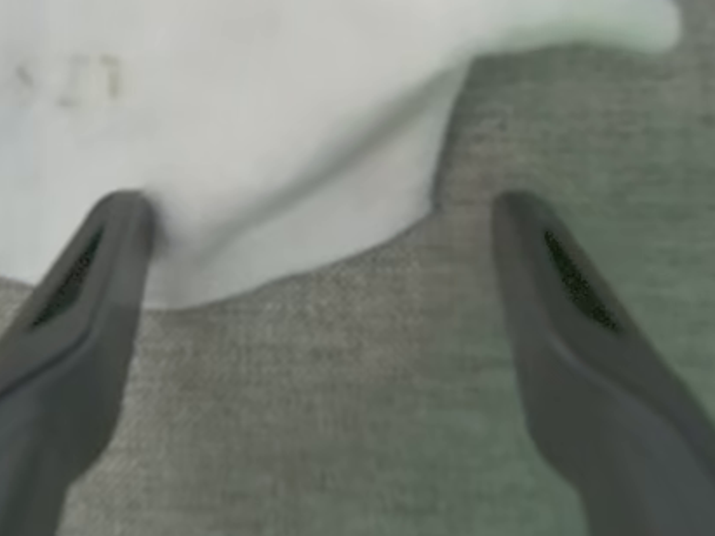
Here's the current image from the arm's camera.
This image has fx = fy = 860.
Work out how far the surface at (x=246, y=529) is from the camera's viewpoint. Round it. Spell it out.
Twelve centimetres
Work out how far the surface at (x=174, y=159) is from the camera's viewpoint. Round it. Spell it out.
Ten centimetres
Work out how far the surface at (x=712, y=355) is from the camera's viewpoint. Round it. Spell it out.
Eleven centimetres
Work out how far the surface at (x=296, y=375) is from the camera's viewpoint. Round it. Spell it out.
Eleven centimetres
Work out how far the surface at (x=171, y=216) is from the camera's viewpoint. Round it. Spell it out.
Ten centimetres
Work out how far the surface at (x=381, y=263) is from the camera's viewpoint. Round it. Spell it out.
Eleven centimetres
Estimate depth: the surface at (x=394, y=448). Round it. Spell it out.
Eleven centimetres
